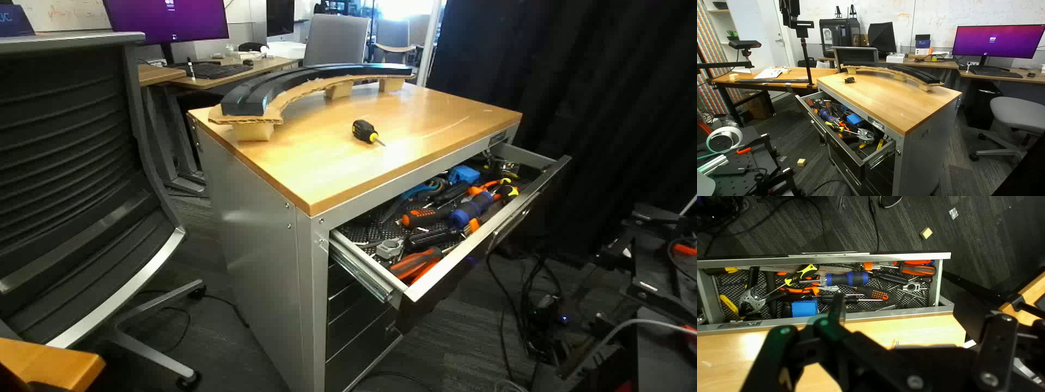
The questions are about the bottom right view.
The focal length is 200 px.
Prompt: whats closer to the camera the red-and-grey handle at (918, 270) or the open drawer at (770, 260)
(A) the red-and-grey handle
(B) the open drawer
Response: (B) the open drawer

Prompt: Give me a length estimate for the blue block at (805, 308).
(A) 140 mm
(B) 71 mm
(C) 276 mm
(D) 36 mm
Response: (B) 71 mm

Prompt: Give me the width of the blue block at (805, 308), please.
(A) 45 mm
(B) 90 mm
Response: (A) 45 mm

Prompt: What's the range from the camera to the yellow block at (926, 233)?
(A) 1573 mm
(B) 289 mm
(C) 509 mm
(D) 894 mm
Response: (A) 1573 mm

